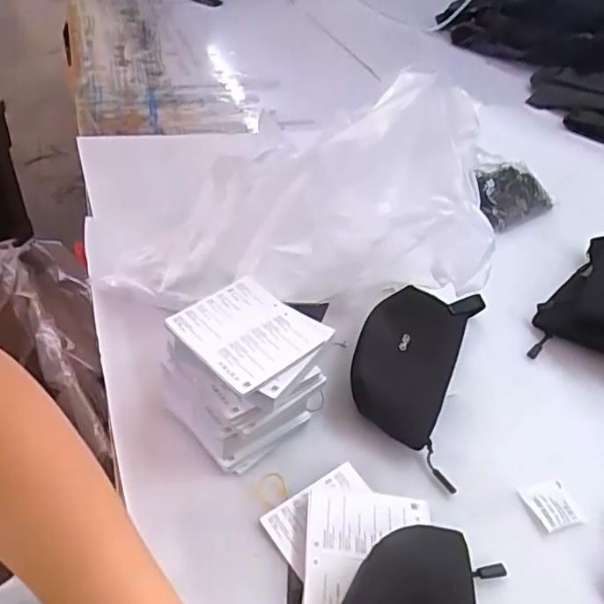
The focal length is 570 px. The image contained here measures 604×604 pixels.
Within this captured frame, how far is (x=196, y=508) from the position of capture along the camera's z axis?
1.486 ft

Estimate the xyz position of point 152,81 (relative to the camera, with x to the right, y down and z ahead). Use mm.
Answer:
(-294, -435, 1128)

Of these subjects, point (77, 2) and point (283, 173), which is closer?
point (283, 173)

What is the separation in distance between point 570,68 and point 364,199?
892mm

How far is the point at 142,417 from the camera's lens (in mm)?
519

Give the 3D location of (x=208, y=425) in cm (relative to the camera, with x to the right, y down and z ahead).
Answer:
(-7.8, 10.2, 47.4)

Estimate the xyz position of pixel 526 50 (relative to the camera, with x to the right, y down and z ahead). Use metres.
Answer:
(0.482, -0.539, 1.225)

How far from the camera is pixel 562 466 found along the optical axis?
0.502 meters

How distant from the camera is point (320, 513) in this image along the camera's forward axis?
0.437 meters

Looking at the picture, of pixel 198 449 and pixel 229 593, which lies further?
pixel 198 449

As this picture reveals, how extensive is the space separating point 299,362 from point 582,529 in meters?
0.265

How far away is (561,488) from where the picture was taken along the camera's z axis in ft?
1.596

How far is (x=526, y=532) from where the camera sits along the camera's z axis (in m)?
0.458

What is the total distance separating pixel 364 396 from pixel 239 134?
59.7 centimetres

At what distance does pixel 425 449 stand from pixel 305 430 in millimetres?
106

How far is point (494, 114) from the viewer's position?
40.25 inches

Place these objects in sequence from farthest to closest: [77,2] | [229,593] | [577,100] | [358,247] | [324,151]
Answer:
1. [77,2]
2. [577,100]
3. [358,247]
4. [324,151]
5. [229,593]

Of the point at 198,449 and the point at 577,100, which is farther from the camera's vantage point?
the point at 577,100

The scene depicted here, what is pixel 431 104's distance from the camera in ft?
1.959

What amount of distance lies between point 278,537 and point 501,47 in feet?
3.971

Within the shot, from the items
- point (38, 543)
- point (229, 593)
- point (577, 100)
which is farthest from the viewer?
point (577, 100)

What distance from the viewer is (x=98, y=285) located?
62.0 centimetres

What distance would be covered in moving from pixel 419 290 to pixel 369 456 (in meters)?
0.194
